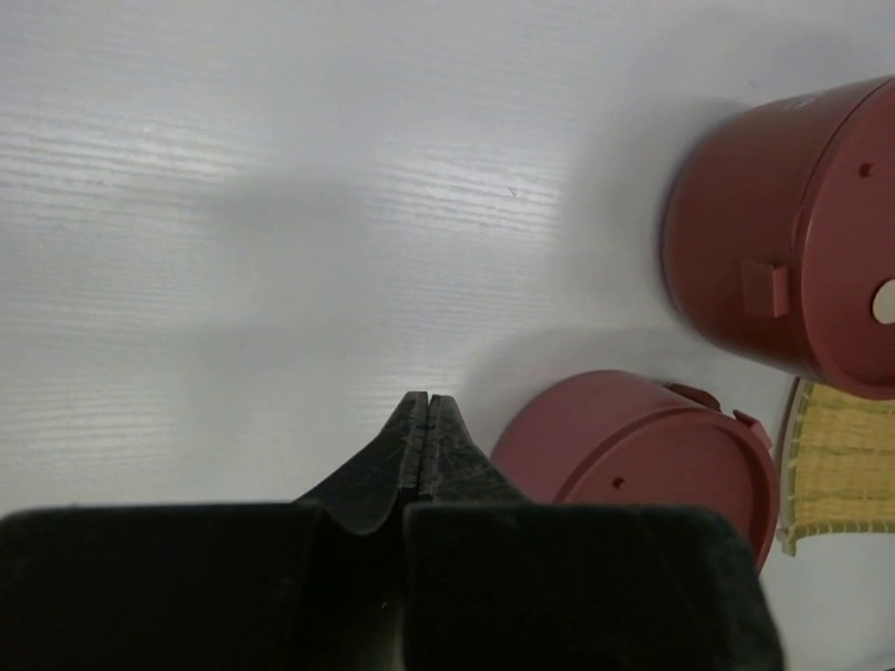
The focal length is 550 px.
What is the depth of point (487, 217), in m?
0.27
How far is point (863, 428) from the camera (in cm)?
39.8
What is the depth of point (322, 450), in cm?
26.9
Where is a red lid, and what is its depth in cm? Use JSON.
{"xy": [673, 450], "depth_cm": 26.4}
